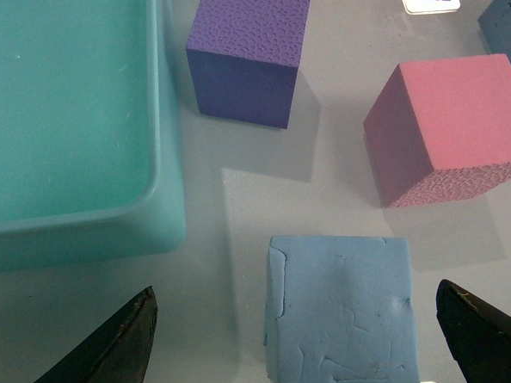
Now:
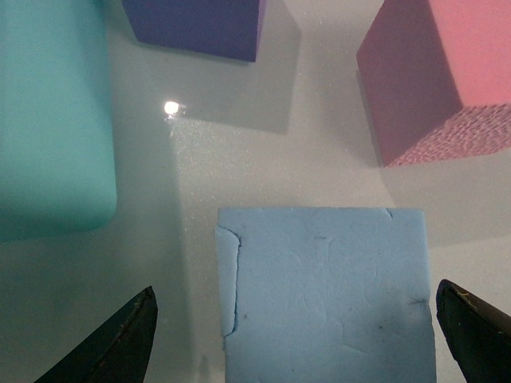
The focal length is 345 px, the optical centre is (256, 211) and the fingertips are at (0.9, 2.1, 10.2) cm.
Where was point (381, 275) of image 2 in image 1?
[379, 281]
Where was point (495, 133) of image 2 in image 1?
[465, 185]
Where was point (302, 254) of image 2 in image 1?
[326, 266]
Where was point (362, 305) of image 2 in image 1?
[366, 301]
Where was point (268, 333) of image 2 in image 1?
[305, 317]
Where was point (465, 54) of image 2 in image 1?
[435, 134]
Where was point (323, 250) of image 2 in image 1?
[340, 264]
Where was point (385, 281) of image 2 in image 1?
[382, 285]
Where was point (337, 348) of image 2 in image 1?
[350, 328]
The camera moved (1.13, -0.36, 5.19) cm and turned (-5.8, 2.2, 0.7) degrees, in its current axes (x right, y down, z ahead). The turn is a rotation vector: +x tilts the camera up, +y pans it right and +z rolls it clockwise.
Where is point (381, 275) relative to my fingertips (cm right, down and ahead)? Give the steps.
In image 1: (379, 281)
Lens distortion: small
Corrected for the turn = (379, 281) rotated by (5.8, -2.2, -0.7) degrees = (363, 243)
Parallax in y = 243 - 275 = -32 px
Pixels from centre = 243 - 211 = 32 px
Depth = (focal length × move down - pixels from centre × move ahead) / parallax = (345 × (-0.36) - 32 × 5.19) / (-32) = (-124.2 - 166.08) / (-32) = -290.28 / (-32) = 9.1 cm
Right of the camera = (x - centre x) × depth / focal length = (381 - 256) × 9.1 / 345 = 3.3 cm
Down from the camera = (y - centre y) × depth / focal length = (275 - 211) × 9.1 / 345 = 1.7 cm
From the fingertips = (right, down, depth) - fingertips = (3.3, 1.7, 9.1) - (0.9, 2.1, 10.2) = (2.4, -0.4, -1.1) cm
Between the fingers? maybe
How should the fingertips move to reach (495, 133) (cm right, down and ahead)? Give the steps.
In image 1: (465, 185)
Lens distortion: small
Corrected for the turn = (465, 185) rotated by (5.8, -2.2, -0.7) degrees = (449, 148)
Parallax in x = 449 - 495 = -46 px
Pixels from centre = 449 - 256 = 193 px
Depth = (focal length × move right - pixels from centre × move ahead) / parallax = (345 × 1.13 - 193 × 5.19) / (-46) = (389.85 - 1001.67) / (-46) = -611.82 / (-46) = 13.3 cm
Right of the camera = (x - centre x) × depth / focal length = (495 - 256) × 13.3 / 345 = 9.2 cm
Down from the camera = (y - centre y) × depth / focal length = (133 - 211) × 13.3 / 345 = -3.0 cm
From the fingertips = (right, down, depth) - fingertips = (9.2, -3.0, 13.3) - (0.9, 2.1, 10.2) = (8.3, -5.1, 3.1) cm
Between the fingers? no
